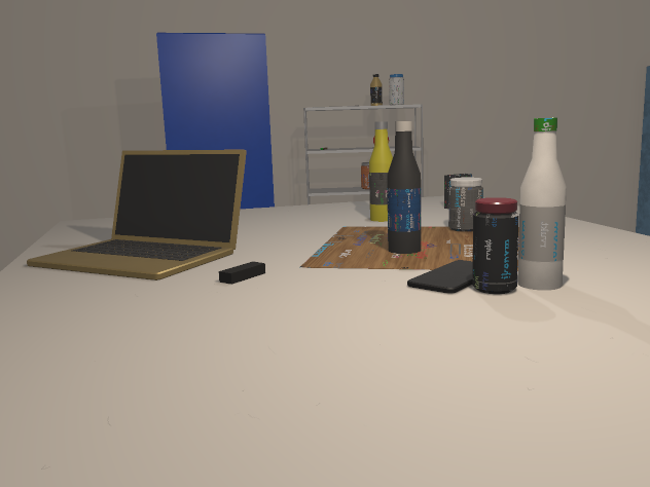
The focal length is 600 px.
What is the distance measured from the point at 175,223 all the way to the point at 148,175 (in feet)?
0.41

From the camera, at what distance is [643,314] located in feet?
2.31

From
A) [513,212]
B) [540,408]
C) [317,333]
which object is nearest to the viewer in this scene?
[540,408]

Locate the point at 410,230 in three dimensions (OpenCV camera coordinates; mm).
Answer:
(151, -23, 1061)

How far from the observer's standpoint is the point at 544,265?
2.661 ft

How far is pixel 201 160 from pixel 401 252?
1.398 feet

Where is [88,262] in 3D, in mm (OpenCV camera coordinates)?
(-401, 32, 1040)

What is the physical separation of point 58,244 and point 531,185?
967 mm

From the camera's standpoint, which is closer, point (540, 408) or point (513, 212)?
point (540, 408)

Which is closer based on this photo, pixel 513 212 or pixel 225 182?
pixel 513 212

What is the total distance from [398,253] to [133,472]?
0.71 m

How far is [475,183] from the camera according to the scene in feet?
4.05

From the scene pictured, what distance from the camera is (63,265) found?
40.86 inches

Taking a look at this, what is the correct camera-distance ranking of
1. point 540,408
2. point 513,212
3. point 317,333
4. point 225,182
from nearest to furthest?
point 540,408 < point 317,333 < point 513,212 < point 225,182

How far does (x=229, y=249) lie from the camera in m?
1.11

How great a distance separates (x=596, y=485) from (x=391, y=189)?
2.366 feet

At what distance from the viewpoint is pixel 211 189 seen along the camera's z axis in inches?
45.42

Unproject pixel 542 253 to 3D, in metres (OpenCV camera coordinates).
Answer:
(0.294, 0.013, 0.808)

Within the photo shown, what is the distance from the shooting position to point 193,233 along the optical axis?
1.16 meters

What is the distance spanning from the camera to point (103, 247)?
1166 mm

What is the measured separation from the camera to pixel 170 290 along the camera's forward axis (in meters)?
0.89

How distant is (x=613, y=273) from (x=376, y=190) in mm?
628
